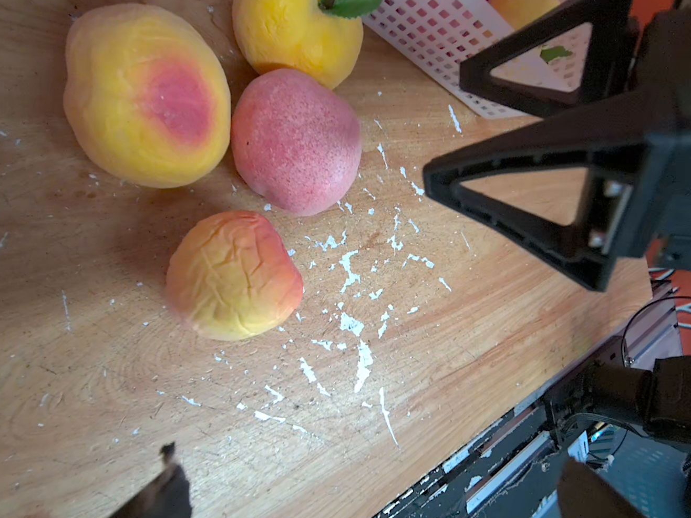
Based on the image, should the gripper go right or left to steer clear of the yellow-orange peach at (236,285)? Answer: Right.
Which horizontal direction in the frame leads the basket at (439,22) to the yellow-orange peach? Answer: Left.
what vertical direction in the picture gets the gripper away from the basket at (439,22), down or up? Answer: Down.
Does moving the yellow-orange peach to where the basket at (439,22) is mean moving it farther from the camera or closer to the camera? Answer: Farther.
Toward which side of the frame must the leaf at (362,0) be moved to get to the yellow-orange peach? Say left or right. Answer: Left.
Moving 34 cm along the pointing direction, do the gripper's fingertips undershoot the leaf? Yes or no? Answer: No.
